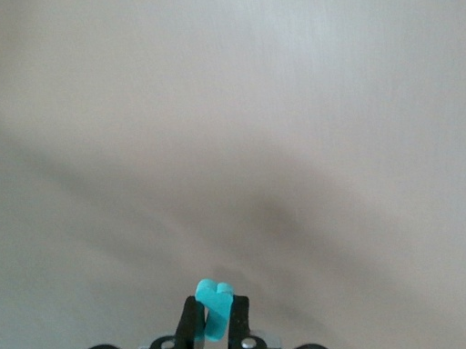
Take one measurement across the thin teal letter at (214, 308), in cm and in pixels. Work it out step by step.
True size ≈ 2.7 cm
Endpoints: (214, 281), (214, 341)
Size in the image = 341 − 281 = 60 px
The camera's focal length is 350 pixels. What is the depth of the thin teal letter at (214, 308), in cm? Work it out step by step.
Distance = focal length × true size / size in the image = 350 × 2.7 / 60 = 15.8 cm
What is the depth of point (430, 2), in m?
0.162
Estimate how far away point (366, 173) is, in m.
0.182
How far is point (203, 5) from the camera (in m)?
0.168
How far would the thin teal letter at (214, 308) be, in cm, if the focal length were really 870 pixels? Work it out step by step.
Distance = focal length × true size / size in the image = 870 × 2.7 / 60 = 39.1 cm
